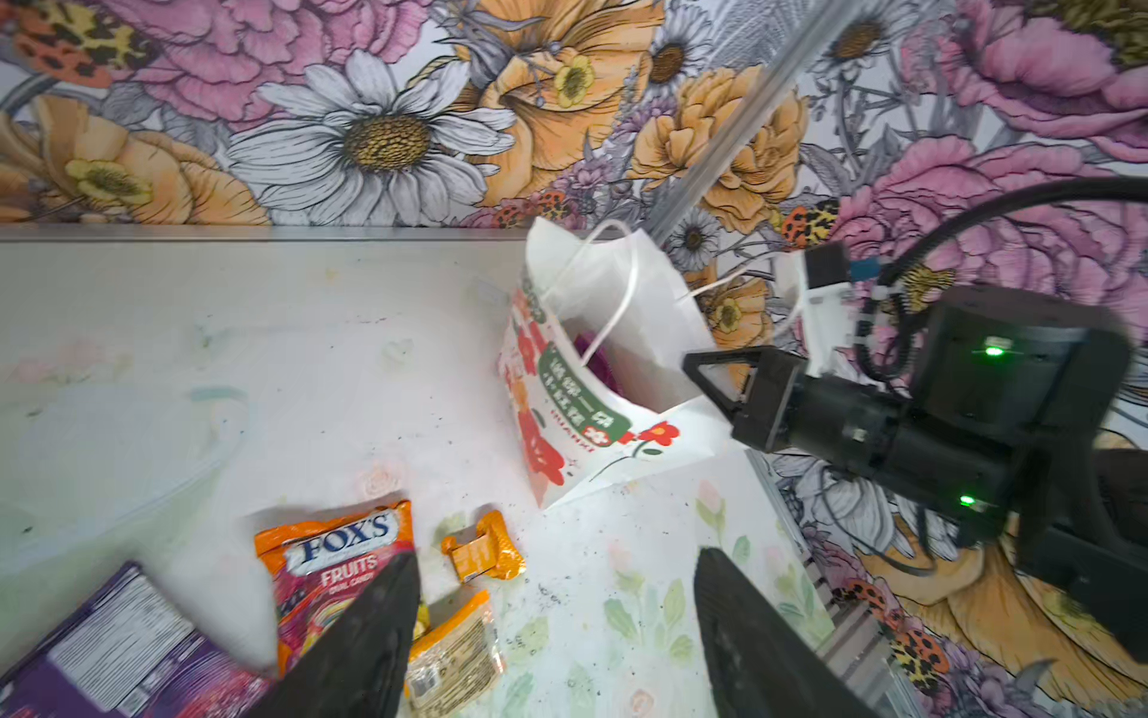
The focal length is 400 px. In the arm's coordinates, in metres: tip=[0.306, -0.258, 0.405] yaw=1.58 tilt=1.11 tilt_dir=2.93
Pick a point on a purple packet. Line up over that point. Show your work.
Purple packet: at (125, 659)
Spot straight below the gripper: (391, 628)
Offset right in the image ≈ -0.183 m
Offset up in the image ≈ -0.018 m
Image right, in the arm's axes = (cos(yaw), sin(yaw)) = (cos(1.58), sin(1.58)) = (-0.009, 1.000)
Image up, in the arm's axes = (-sin(yaw), cos(yaw)) = (-1.000, -0.009)
Move = offset right × image right + offset up × image up = -0.183 × (-0.009, 1.000) + (-0.018) × (-1.000, -0.009) = (0.020, -0.183) m
Target = tip + move = (0.306, -0.258) + (0.020, -0.183) = (0.326, -0.441) m
Distance to move = √(0.020² + (-0.183)²) = 0.184 m
Lined up before moving (within 0.02 m)? 0.184 ≥ 0.02, so no
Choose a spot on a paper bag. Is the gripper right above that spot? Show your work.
Paper bag: at (652, 332)
Spot straight below the gripper: (391, 628)
Offset right in the image ≈ 0.174 m
Offset up in the image ≈ 0.221 m
Image right, in the arm's axes = (cos(yaw), sin(yaw)) = (cos(1.58), sin(1.58)) = (-0.009, 1.000)
Image up, in the arm's axes = (-sin(yaw), cos(yaw)) = (-1.000, -0.009)
Move = offset right × image right + offset up × image up = 0.174 × (-0.009, 1.000) + 0.221 × (-1.000, -0.009) = (-0.223, 0.172) m
Target = tip + move = (0.306, -0.258) + (-0.223, 0.172) = (0.083, -0.086) m
Distance to move = √((-0.223)² + 0.172²) = 0.282 m
Lined up (within 0.02 m)? 0.282 ≥ 0.02, so no
